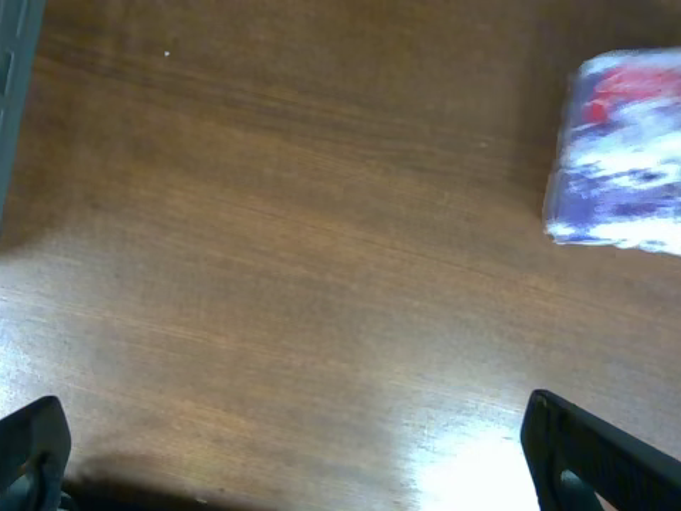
> Please report the distance between the lens and the packet @ <653, 156>. Report lengths in inches. A rough figure will do. Leave out the unit.
12
> Depth reading at the spot at <227, 104>? Report lengths in inches. A rough figure will do. Leave out the unit.
13
> Straight-line distance, the packet @ <653, 156> to the spot at <290, 466>? Report lengths in inches. A rough figure will do. Leave out the unit.
13
